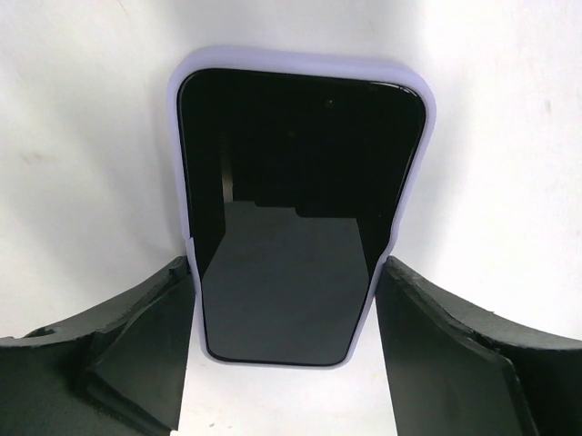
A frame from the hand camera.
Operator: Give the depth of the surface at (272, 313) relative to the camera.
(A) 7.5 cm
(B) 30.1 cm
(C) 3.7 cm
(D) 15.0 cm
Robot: D
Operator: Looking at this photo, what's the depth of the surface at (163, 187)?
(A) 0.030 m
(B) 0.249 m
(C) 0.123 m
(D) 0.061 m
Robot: C
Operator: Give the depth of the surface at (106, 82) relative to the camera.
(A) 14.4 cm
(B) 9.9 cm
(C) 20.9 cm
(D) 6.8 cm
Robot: B
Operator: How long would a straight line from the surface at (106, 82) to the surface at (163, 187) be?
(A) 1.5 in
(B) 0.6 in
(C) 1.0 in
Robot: A
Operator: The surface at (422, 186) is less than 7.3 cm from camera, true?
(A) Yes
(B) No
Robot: B
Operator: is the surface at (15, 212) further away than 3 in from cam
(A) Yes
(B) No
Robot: A
